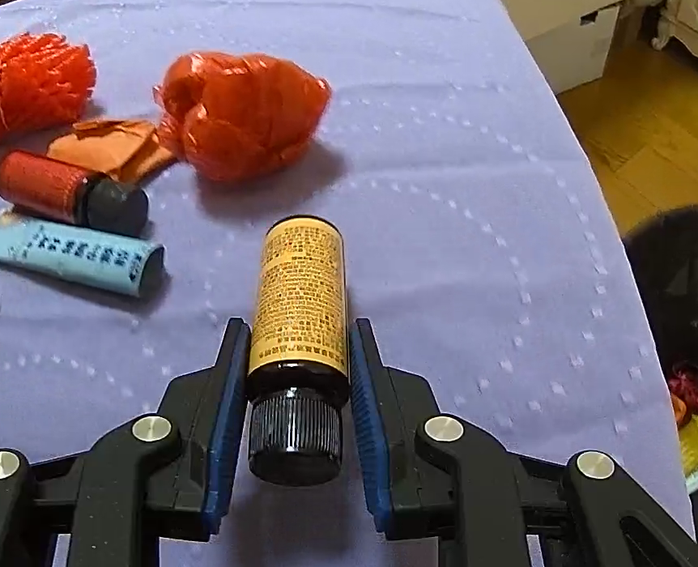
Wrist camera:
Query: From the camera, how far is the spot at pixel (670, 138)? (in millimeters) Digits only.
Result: 1107
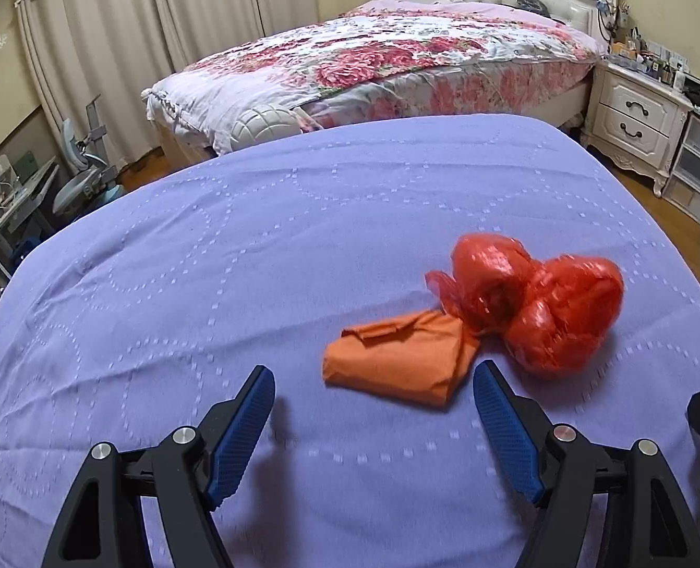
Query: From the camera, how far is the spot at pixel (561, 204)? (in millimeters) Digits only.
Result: 164
